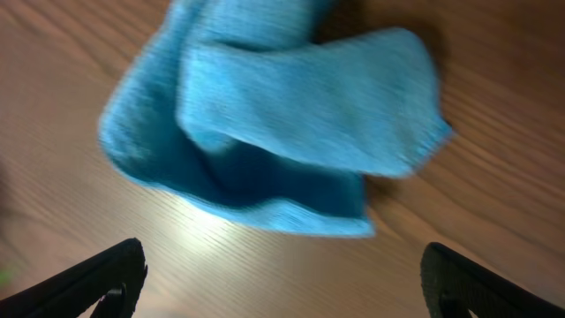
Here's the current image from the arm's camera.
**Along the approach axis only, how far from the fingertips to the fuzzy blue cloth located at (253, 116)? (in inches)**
3.9

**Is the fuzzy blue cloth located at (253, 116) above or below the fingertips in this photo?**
above

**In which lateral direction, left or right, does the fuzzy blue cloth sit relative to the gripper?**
left

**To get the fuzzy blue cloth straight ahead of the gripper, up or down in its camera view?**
up

